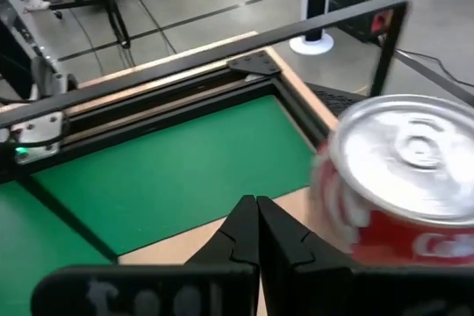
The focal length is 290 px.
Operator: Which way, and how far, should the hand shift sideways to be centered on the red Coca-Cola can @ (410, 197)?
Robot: Close to 4.3 cm to the right.
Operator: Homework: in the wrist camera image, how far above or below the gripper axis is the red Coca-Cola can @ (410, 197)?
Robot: Move 1.7 cm up.
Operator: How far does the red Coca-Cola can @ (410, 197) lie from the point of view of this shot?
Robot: I'd estimate 8.2 cm.
